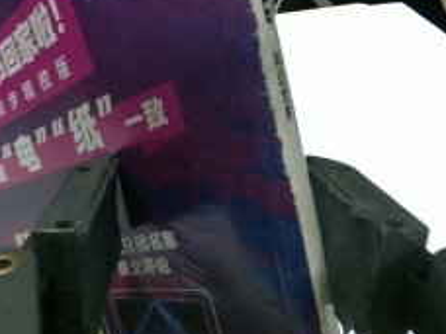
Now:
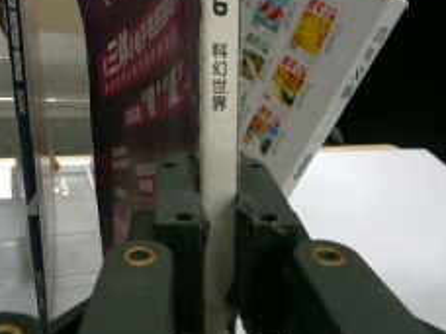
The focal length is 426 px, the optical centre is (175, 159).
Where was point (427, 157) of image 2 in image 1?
[406, 13]
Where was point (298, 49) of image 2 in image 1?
out of view
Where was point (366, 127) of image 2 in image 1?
out of view
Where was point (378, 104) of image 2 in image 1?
out of view
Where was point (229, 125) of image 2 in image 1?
moved
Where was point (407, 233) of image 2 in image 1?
[363, 103]
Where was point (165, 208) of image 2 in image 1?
on the gripper
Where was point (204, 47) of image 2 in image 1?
moved
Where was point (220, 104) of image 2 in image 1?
moved
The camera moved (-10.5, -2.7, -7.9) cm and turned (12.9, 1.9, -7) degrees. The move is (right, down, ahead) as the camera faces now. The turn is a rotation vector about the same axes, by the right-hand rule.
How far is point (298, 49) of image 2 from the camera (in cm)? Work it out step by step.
In image 1: out of view, so can't triangulate
Depth ≈ 25.3 cm
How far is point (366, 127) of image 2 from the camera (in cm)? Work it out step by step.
In image 1: out of view, so can't triangulate
Depth ≈ 153.7 cm
